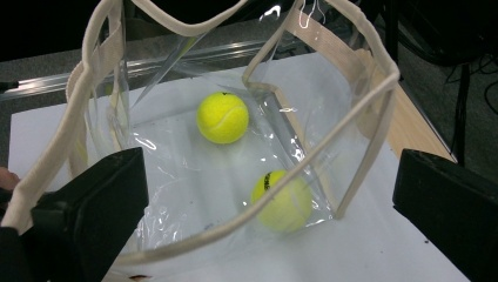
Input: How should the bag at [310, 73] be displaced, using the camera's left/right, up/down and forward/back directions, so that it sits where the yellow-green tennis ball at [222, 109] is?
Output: Left: 13.5 centimeters, down: 7.1 centimeters, back: 9.0 centimeters
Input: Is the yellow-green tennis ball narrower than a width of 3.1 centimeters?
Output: No
